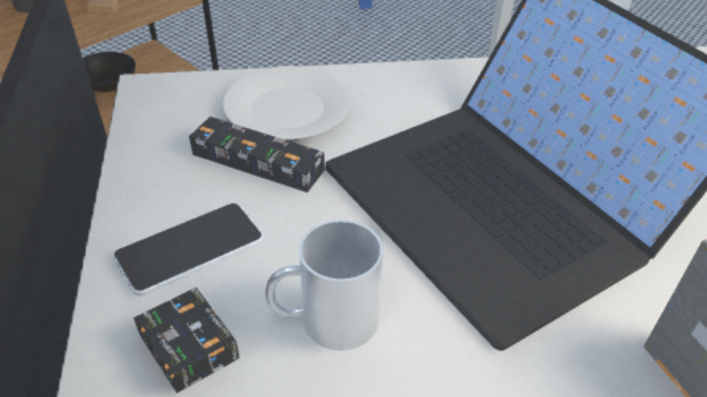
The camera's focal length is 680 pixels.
What's the camera depth reading for the box at pixel (186, 339) (cm)? Just the number.

66.7

What's the camera depth reading for the surface at (519, 231) (cm)? Just the number.

81.2

What's the camera depth reading for the surface at (311, 82) (cm)? Just the number.

104.7

What's the camera depth reading for the surface at (480, 75) (cm)? Just the number.

98.0

What's the camera depth reading for the surface at (273, 344) (cm)? Just the number.

70.2

